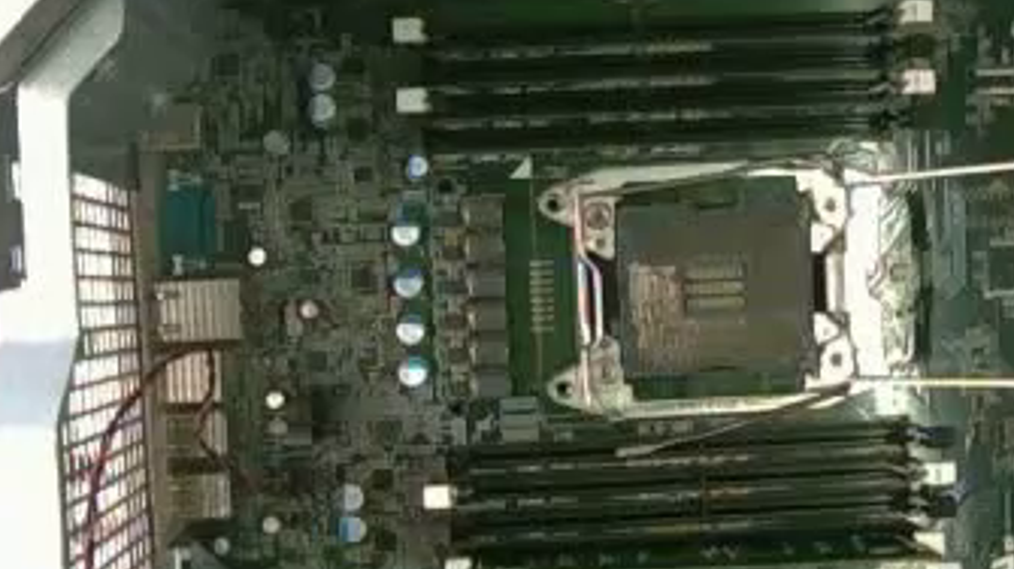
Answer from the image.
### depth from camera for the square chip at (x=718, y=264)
14.1 inches

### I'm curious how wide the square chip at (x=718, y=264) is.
2.3 inches

